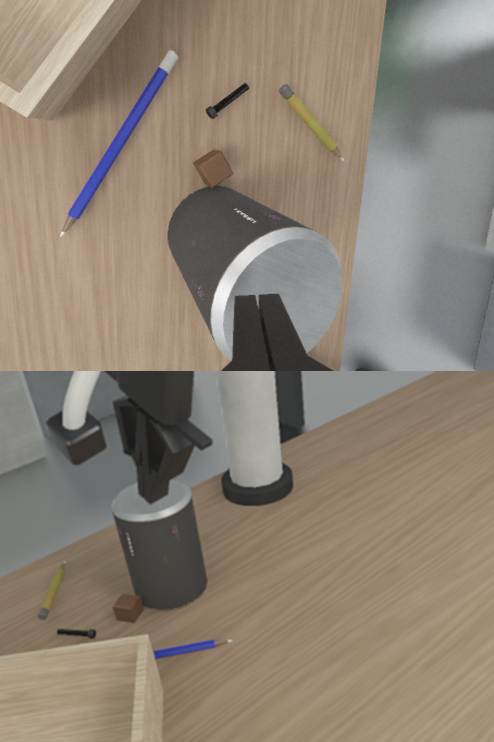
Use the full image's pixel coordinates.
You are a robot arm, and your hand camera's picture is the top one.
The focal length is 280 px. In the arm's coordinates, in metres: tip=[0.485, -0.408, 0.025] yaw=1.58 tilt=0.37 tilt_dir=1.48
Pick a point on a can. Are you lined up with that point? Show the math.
Can: pixel (252, 262)
Spot straight below the gripper: (241, 297)
Offset right in the image ≈ 0.006 m
Offset up in the image ≈ 0.015 m
Image right, in the arm's axes = (cos(yaw), sin(yaw)) = (cos(1.58), sin(1.58)) = (-0.009, 1.000)
Image up, in the arm's axes = (-sin(yaw), cos(yaw)) = (-1.000, -0.009)
Move = offset right · image right + offset up · image up = 0.006 · (-0.009, 1.000) + 0.015 · (-1.000, -0.009) = (-0.015, 0.006) m
New position = tip + move = (0.485, -0.408) + (-0.015, 0.006) = (0.470, -0.402) m
Length of the move = √((-0.015)² + 0.006²) = 0.016 m
Lined up (within 0.02 m)? 0.016 < 0.02, so yes
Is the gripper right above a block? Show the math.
Block: pixel (213, 167)
Spot straight below the gripper: (241, 297)
Offset right in the image ≈ 0.022 m (measured parallel to the ground, though from here the point appears left of the landing spot)
Offset up in the image ≈ 0.042 m
Image right, in the arm's axes = (cos(yaw), sin(yaw)) = (cos(1.58), sin(1.58)) = (-0.009, 1.000)
Image up, in the arm's axes = (-sin(yaw), cos(yaw)) = (-1.000, -0.009)
Move = offset right · image right + offset up · image up = 0.022 · (-0.009, 1.000) + 0.042 · (-1.000, -0.009) = (-0.042, 0.022) m
New position = tip + move = (0.485, -0.408) + (-0.042, 0.022) = (0.443, -0.386) m
Length of the move = √((-0.042)² + 0.022²) = 0.047 m
Lined up (within 0.02 m)? 0.047 ≥ 0.02, so no
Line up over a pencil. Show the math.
Pencil: pixel (119, 139)
Spot straight below the gripper: (241, 297)
Offset right in the image ≈ -0.038 m
Offset up in the image ≈ 0.066 m
Image right, in the arm's axes = (cos(yaw), sin(yaw)) = (cos(1.58), sin(1.58)) = (-0.009, 1.000)
Image up, in the arm's axes = (-sin(yaw), cos(yaw)) = (-1.000, -0.009)
Move = offset right · image right + offset up · image up = -0.038 · (-0.009, 1.000) + 0.066 · (-1.000, -0.009) = (-0.066, -0.039) m
New position = tip + move = (0.485, -0.408) + (-0.066, -0.039) = (0.419, -0.447) m
Length of the move = √((-0.066)² + (-0.039)²) = 0.077 m
Lined up to begin with (within 0.02 m)? 0.077 ≥ 0.02, so no
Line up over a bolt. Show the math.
Bolt: pixel (226, 101)
Spot straight below the gripper: (241, 297)
Offset right in the image ≈ 0.040 m (measured parallel to the ground, though from here the point appears left of the landing spot)
Offset up in the image ≈ 0.089 m
Image right, in the arm's axes = (cos(yaw), sin(yaw)) = (cos(1.58), sin(1.58)) = (-0.009, 1.000)
Image up, in the arm's axes = (-sin(yaw), cos(yaw)) = (-1.000, -0.009)
Move = offset right · image right + offset up · image up = 0.040 · (-0.009, 1.000) + 0.089 · (-1.000, -0.009) = (-0.089, 0.039) m
New position = tip + move = (0.485, -0.408) + (-0.089, 0.039) = (0.396, -0.369) m
Length of the move = √((-0.089)² + 0.039²) = 0.097 m
Lined up to begin with (within 0.02 m)? 0.097 ≥ 0.02, so no
